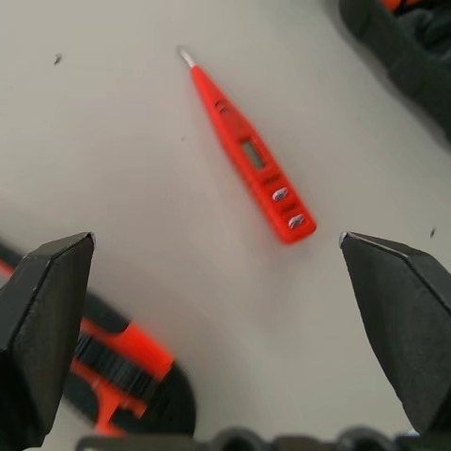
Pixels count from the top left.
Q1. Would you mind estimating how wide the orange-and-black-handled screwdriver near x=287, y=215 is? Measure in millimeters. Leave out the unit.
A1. 17

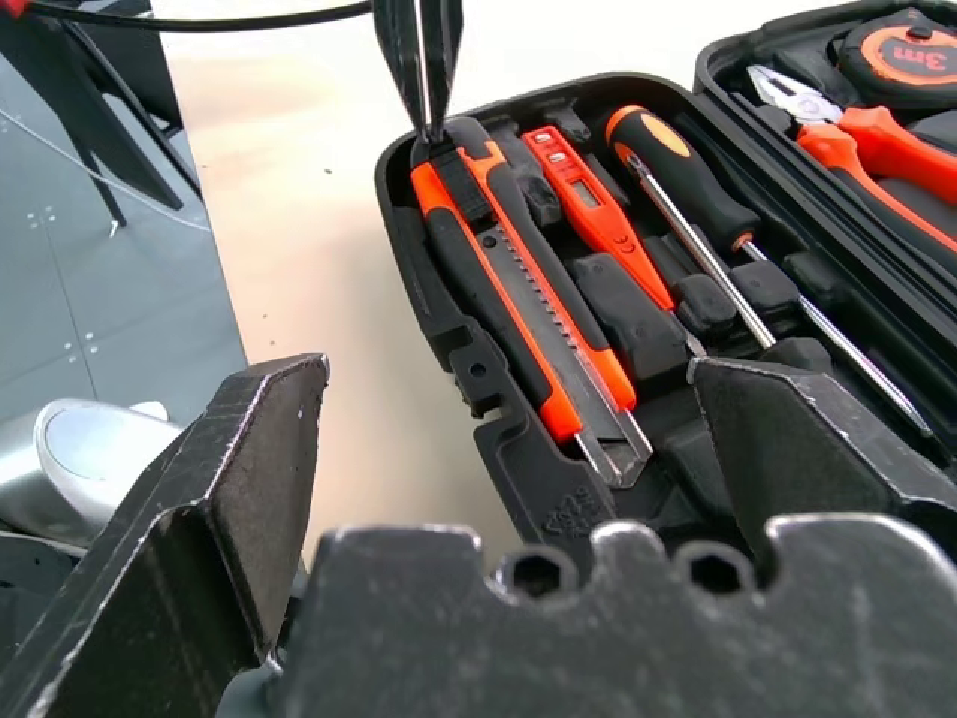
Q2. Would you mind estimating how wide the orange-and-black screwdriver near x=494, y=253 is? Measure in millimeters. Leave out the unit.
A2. 32

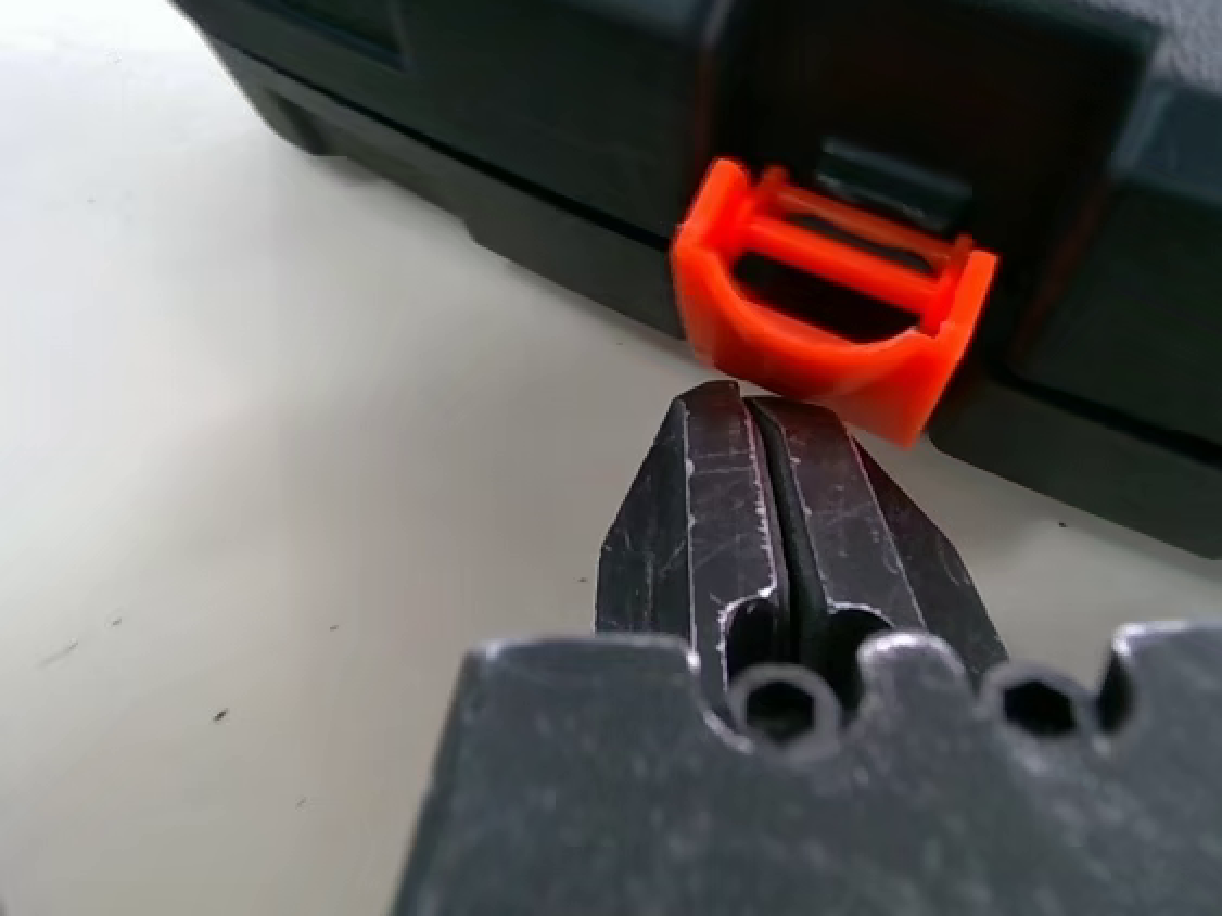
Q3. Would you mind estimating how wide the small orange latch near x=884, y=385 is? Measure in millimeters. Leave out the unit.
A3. 20

